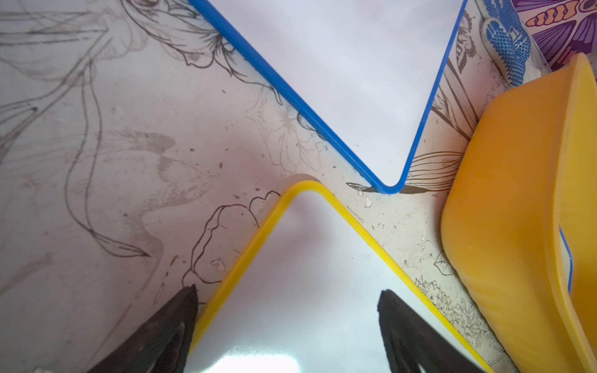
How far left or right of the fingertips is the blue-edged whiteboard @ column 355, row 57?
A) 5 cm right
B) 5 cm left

A) 5 cm right

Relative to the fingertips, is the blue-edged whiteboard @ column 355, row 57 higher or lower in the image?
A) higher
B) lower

A) higher

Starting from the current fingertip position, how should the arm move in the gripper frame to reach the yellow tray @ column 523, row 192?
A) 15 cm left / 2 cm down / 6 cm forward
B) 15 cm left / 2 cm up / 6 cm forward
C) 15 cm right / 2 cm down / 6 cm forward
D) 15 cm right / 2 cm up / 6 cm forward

D) 15 cm right / 2 cm up / 6 cm forward

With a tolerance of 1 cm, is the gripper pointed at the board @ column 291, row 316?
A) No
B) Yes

A) No

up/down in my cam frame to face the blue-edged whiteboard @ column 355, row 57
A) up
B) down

A) up

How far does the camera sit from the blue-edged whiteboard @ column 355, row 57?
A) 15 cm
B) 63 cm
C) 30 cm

A) 15 cm

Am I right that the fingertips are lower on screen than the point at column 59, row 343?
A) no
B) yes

A) no

